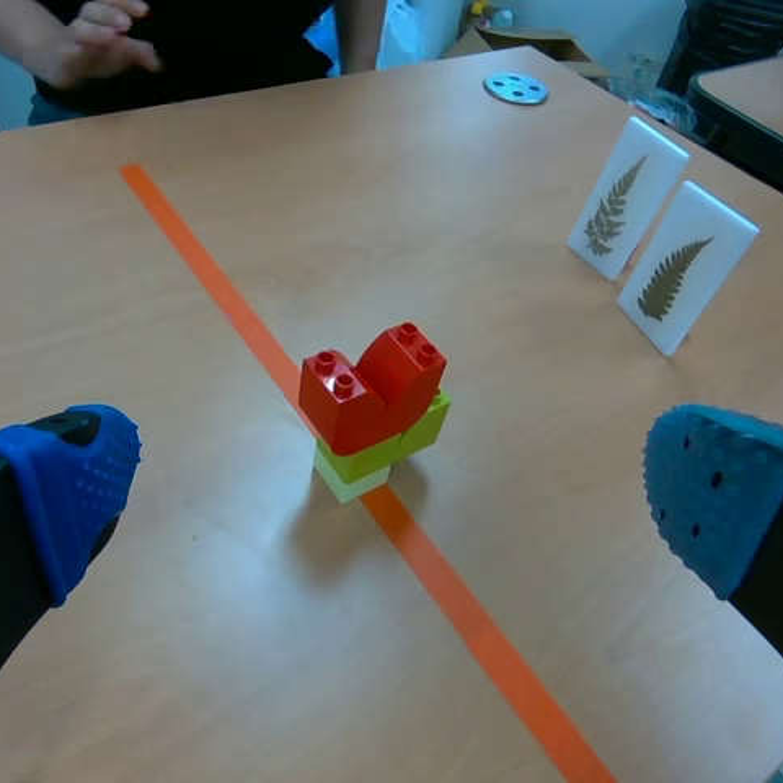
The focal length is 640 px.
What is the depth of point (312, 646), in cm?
30.8
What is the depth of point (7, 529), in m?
0.081
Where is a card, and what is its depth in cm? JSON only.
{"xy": [700, 240], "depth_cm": 41.6}
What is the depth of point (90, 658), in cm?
29.3
